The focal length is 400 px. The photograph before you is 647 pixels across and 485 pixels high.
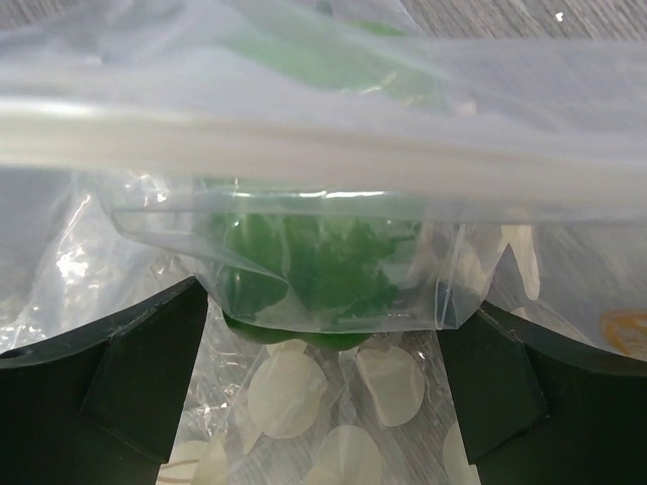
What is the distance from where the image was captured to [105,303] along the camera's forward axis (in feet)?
0.57

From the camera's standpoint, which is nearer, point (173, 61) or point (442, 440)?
point (442, 440)

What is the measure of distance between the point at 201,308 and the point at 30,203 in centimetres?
10.8

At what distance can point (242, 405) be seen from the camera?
0.17m

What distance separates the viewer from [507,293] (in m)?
0.15

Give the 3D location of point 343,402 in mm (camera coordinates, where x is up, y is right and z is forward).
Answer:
(-66, 7, 162)

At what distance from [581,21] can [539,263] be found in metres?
0.09

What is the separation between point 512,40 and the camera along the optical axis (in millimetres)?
145

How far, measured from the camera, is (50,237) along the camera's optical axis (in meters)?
0.18

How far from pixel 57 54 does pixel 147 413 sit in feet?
0.62

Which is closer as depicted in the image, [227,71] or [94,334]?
[94,334]

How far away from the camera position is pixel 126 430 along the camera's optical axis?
0.302 ft

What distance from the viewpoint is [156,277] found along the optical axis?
174 millimetres

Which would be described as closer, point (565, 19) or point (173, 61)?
point (565, 19)

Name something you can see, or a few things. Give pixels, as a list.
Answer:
- fake food [308,267]

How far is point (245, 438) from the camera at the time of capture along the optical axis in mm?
171

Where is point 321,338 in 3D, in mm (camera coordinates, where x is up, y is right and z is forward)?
(-28, -1, 115)

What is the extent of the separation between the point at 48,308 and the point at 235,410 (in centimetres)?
9.6
